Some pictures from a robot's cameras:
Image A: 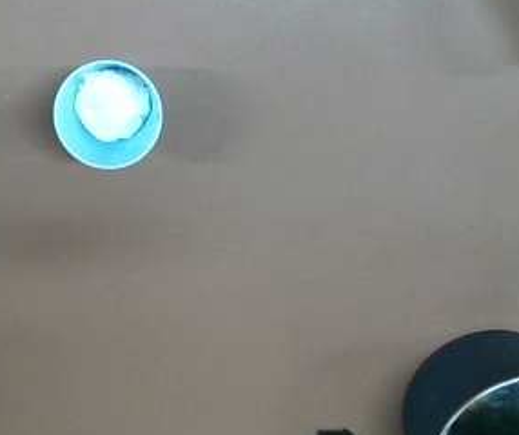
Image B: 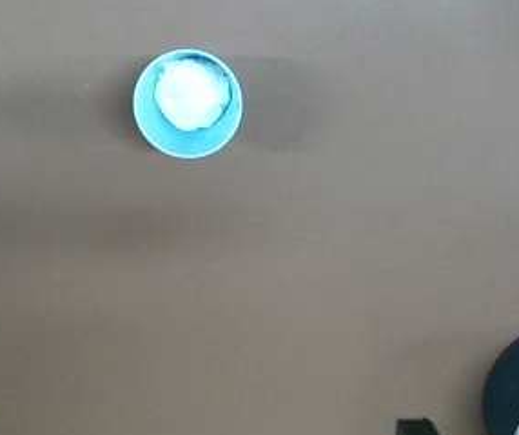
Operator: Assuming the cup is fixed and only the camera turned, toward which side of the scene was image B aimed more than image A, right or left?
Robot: left
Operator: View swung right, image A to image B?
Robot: no
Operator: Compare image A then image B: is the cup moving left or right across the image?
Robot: right
